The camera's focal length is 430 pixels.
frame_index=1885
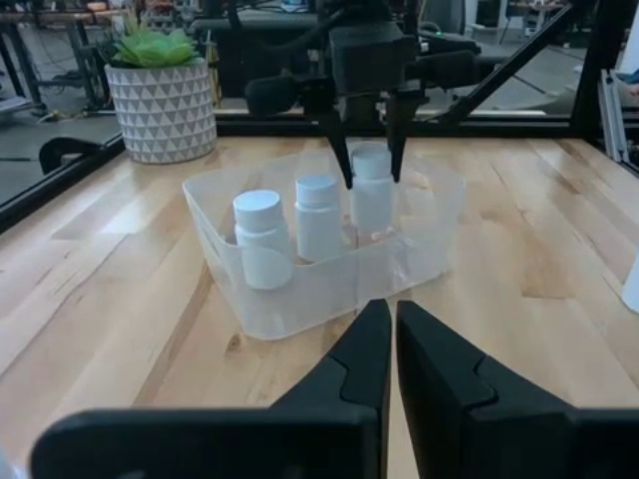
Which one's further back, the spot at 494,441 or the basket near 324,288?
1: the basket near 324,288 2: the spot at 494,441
1
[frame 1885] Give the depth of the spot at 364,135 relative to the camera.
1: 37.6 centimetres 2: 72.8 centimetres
2
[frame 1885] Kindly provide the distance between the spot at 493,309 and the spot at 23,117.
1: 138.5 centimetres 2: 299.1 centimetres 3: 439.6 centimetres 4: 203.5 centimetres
3
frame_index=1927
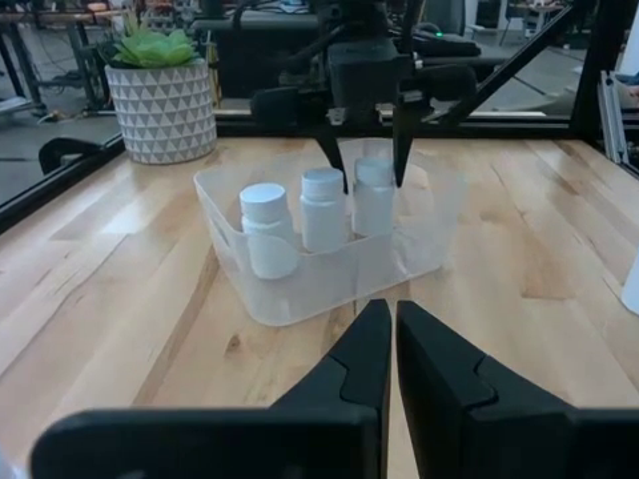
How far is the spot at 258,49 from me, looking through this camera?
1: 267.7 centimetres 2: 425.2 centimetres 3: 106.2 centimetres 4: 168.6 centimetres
3
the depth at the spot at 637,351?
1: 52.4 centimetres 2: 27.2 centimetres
2
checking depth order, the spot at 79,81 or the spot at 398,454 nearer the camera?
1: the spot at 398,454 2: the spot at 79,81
1
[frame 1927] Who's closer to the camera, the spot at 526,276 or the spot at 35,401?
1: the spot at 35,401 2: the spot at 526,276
1
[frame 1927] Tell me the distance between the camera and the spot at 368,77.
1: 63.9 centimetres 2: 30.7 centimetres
2
